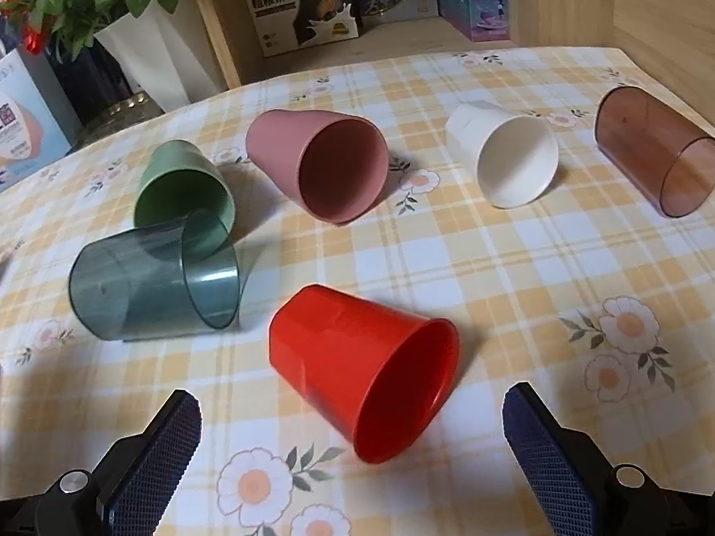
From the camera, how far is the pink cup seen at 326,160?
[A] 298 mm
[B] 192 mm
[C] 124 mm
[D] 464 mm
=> [A]
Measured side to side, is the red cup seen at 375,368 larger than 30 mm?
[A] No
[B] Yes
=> [B]
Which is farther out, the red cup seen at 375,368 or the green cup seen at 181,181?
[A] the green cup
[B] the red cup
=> [A]
